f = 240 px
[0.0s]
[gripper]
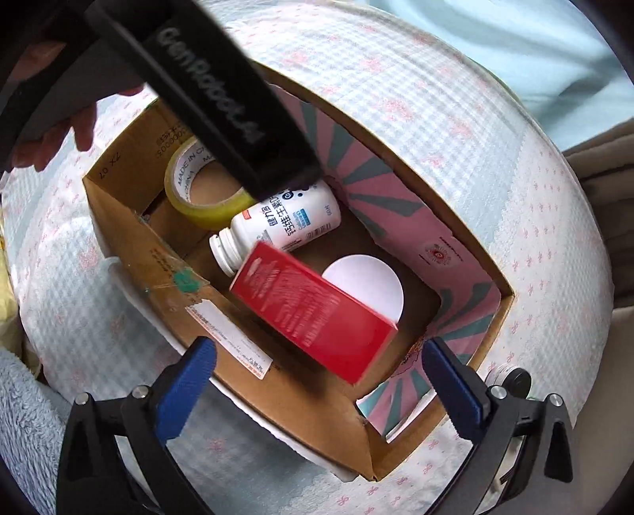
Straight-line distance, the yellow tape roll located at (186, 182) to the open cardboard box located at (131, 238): 8.4 cm.
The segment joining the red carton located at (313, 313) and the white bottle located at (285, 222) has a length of 7.4 cm.
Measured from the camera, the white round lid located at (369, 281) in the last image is 16.9 cm away.
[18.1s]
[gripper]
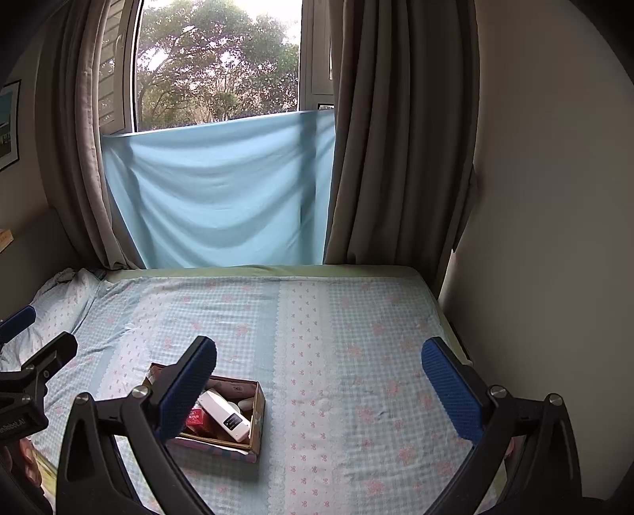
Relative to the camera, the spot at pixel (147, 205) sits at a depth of 100.7 cm.
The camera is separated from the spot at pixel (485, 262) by 73.5 cm.
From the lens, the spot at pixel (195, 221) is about 108.5 cm away.
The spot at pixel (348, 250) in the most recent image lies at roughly 99.6 cm from the camera.
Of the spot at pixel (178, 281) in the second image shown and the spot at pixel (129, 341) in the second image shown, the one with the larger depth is the spot at pixel (178, 281) in the second image shown.
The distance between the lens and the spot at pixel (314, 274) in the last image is 95.4 cm.
